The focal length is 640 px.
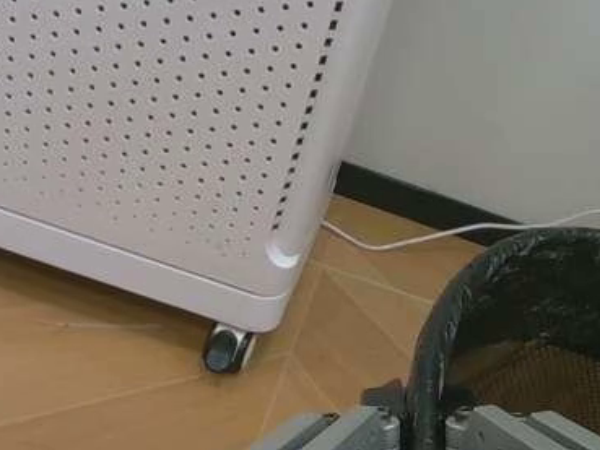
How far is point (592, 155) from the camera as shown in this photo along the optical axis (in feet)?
3.141

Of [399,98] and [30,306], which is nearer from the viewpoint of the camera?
[30,306]

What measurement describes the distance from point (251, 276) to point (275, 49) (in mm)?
205

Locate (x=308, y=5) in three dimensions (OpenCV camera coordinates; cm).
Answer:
(0.7, -16.2, 48.2)

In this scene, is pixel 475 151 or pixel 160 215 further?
pixel 475 151

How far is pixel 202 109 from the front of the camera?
53.3 centimetres

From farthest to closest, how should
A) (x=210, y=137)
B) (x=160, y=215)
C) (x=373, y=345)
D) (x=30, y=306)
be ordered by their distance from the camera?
(x=373, y=345), (x=30, y=306), (x=160, y=215), (x=210, y=137)

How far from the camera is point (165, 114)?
541mm

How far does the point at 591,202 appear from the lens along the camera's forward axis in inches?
38.93

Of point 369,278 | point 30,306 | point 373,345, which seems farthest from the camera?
point 369,278

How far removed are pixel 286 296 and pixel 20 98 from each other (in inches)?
11.23

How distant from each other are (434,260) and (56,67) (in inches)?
24.13

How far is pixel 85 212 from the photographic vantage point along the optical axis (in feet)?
1.963

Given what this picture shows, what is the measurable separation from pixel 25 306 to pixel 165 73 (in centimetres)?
28.9

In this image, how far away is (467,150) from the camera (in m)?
1.004

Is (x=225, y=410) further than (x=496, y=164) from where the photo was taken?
No

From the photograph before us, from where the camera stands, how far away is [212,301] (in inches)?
24.02

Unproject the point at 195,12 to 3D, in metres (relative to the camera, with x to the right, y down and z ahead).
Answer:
(-0.076, -0.160, 0.500)

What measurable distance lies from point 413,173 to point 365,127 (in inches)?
4.30

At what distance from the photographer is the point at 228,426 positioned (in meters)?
0.587

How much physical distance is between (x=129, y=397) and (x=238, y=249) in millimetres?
165

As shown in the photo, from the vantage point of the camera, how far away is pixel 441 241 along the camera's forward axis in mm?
1031

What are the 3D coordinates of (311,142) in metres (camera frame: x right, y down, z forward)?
(0.011, -0.068, 0.535)
